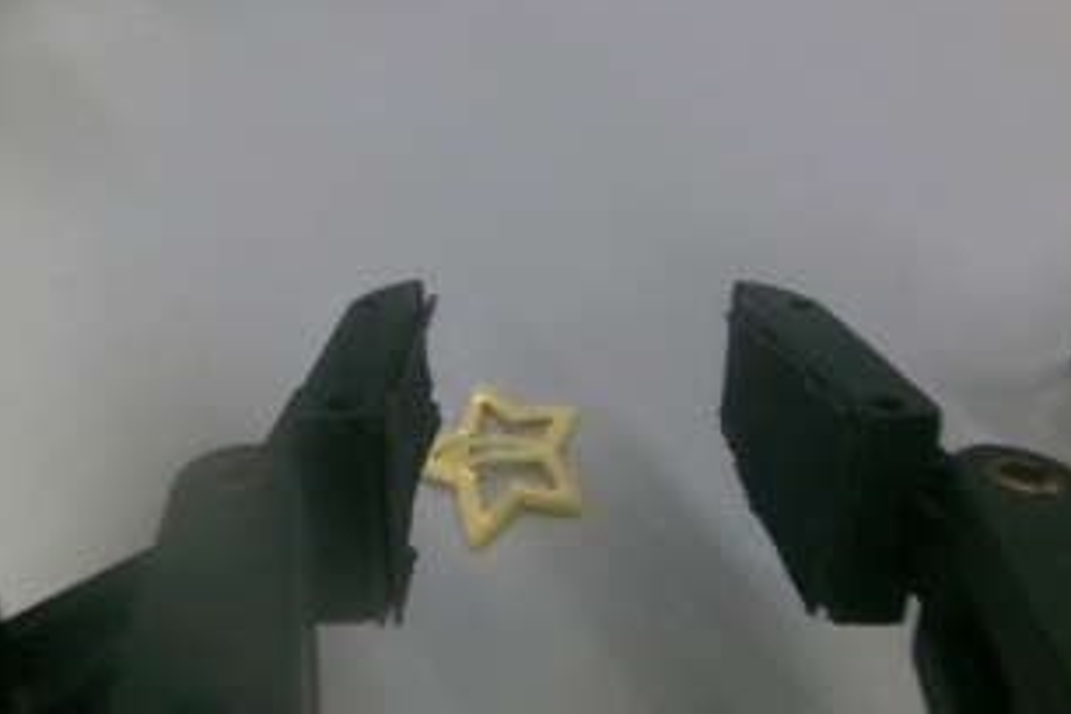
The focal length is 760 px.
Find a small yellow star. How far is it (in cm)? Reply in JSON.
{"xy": [505, 463], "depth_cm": 13.3}
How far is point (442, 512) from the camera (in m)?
0.129
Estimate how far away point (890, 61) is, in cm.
20.0
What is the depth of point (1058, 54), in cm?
19.6
